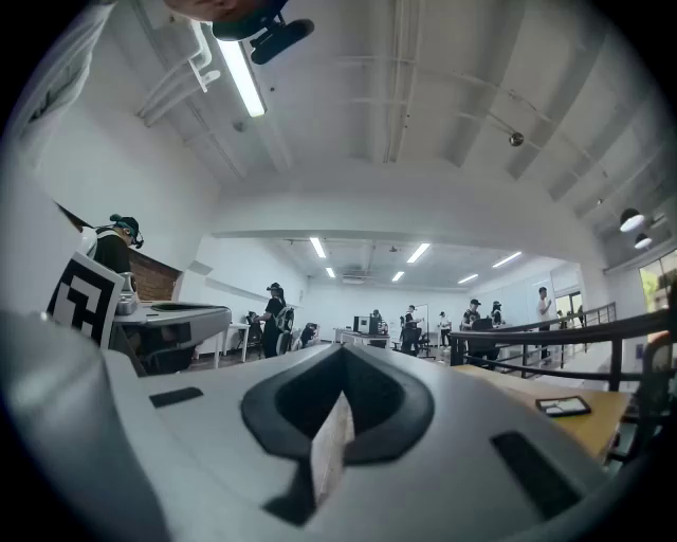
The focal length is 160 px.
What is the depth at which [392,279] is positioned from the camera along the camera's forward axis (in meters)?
5.581

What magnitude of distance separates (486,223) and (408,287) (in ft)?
13.145

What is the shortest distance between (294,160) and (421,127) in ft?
6.546

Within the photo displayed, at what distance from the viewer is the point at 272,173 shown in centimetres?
226.2

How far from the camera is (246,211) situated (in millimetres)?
2080

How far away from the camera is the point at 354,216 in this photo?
189.4cm

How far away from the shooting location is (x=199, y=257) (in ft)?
6.381

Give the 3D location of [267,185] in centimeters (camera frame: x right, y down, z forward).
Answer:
(-119.2, -125.2, 219.2)

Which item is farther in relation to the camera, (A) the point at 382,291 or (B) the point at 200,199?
(A) the point at 382,291

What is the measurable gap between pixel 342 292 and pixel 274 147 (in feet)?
15.486

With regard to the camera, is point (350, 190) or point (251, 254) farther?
point (251, 254)

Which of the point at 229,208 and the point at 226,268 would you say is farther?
the point at 226,268

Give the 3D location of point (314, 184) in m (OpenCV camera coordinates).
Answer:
(-0.411, -1.156, 2.101)

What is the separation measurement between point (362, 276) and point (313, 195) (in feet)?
13.281

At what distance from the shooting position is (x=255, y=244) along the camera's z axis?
11.445ft

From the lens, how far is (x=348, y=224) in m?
1.863

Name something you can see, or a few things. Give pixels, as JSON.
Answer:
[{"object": "tablet", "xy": [563, 405]}]

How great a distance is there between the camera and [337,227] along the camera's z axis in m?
1.866
